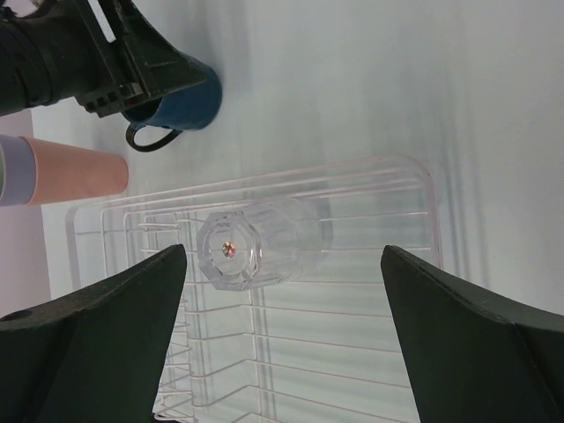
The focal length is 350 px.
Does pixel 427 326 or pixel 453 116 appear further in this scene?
pixel 453 116

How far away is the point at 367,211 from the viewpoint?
1.057ft

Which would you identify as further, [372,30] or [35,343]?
[372,30]

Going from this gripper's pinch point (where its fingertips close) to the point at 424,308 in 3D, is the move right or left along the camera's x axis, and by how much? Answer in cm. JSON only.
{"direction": "right", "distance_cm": 4.3}

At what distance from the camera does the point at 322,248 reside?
34.4cm

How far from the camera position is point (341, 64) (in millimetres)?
328

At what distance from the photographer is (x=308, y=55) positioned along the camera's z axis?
0.345 metres

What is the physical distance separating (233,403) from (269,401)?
59mm

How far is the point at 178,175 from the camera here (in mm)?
458

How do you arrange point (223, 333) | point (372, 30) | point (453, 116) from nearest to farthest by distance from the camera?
point (453, 116) → point (372, 30) → point (223, 333)

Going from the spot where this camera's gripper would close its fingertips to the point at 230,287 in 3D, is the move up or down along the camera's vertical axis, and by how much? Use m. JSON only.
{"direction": "down", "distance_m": 0.042}

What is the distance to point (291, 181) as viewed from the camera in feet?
1.195

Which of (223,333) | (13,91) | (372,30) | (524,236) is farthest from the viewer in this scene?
(223,333)

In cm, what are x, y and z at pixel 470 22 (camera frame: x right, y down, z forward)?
(14.5, -15.1, 26.8)

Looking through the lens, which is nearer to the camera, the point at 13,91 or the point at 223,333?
the point at 13,91

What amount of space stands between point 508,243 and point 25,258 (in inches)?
33.16

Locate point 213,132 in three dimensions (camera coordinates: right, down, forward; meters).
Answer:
(-0.088, -0.099, 0.420)

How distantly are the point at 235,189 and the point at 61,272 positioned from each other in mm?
461

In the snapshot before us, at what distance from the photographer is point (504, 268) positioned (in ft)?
0.869

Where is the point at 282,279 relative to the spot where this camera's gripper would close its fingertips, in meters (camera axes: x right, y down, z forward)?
(-0.002, 0.042, 0.158)

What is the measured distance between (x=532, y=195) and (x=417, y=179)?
0.275 ft

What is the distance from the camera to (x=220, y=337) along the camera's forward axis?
430 millimetres

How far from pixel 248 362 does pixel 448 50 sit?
1.253 feet

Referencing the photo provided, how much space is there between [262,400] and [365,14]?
424 millimetres

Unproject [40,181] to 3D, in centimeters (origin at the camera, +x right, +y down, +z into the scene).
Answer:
(-29.5, -3.8, 40.9)

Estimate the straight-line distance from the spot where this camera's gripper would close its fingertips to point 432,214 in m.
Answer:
0.190

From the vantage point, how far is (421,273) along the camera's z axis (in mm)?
106
